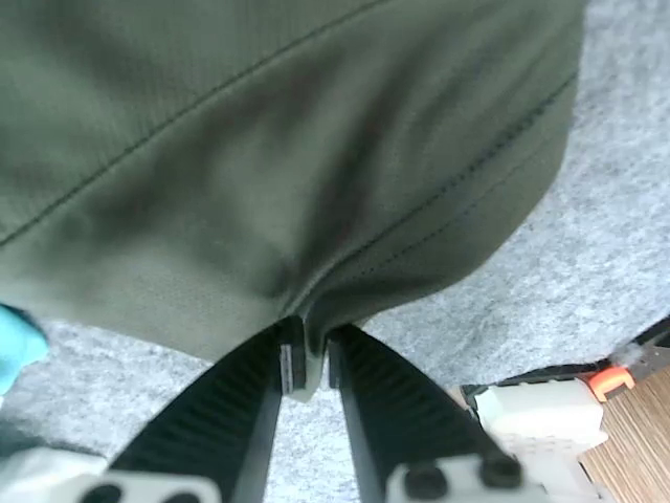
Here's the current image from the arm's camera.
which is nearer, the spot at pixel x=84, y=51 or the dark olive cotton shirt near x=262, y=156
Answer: The spot at pixel x=84, y=51.
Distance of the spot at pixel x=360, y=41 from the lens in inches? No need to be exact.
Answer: ~4 in.
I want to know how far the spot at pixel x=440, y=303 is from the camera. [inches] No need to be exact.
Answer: ~6 in.
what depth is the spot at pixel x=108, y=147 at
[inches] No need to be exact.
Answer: ~4 in.
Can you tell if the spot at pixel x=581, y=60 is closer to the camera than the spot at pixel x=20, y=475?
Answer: Yes.
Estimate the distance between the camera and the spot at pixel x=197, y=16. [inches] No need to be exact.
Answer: ~3 in.
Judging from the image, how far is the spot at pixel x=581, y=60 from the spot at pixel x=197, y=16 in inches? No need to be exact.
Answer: ~3 in.
